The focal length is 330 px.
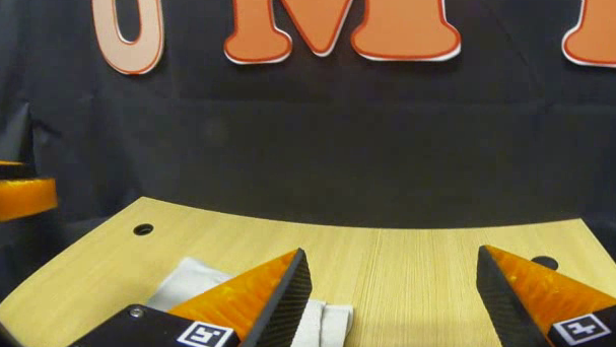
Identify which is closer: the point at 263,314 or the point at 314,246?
the point at 263,314

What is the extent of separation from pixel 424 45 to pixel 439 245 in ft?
1.29

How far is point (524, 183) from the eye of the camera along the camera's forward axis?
477 mm

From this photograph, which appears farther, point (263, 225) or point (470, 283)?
point (263, 225)

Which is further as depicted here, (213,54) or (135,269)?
(135,269)

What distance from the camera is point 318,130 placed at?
516 millimetres

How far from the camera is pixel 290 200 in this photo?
63.4 centimetres

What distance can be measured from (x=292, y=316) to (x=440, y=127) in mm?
415

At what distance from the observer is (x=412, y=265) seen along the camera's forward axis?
513 mm

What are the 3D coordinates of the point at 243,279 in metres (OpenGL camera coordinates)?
(-0.030, -0.052, -0.133)

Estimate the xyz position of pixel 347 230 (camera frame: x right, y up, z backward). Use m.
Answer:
(0.074, -0.130, -0.635)

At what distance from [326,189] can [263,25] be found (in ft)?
1.09

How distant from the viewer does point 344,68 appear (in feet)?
1.44

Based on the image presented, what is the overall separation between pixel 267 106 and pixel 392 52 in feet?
0.72

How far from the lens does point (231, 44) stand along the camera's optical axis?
46.0 centimetres

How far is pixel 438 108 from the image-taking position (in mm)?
438

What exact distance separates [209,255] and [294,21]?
1.659 feet

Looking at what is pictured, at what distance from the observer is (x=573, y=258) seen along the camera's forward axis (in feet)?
1.34

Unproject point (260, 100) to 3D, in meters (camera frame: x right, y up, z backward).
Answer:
(-0.080, 0.129, -0.511)

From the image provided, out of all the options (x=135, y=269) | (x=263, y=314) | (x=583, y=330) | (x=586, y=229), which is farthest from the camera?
(x=135, y=269)

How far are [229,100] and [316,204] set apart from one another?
0.876 ft

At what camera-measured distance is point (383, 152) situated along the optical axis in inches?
20.13

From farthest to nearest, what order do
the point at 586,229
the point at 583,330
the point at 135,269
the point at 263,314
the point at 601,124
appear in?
the point at 135,269, the point at 586,229, the point at 601,124, the point at 263,314, the point at 583,330
